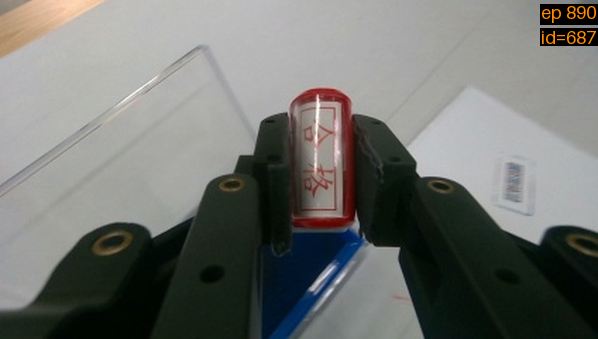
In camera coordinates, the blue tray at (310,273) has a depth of 175 mm.
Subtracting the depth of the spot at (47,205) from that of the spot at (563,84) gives 39 mm.
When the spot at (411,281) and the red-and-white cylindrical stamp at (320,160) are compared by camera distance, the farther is the red-and-white cylindrical stamp at (320,160).
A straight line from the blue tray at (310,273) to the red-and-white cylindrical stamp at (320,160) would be 96 mm long.
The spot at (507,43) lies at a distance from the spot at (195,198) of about 297 mm.
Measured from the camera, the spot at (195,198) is 212 mm away.
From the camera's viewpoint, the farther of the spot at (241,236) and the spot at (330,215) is the spot at (330,215).
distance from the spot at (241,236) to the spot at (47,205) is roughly 222 mm
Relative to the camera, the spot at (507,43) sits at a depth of 272 mm.
